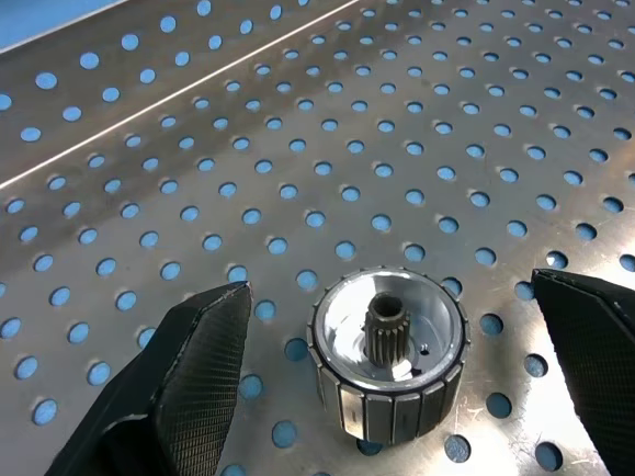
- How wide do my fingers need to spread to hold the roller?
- 1.3 inches.
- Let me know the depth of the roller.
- 3.6 inches.
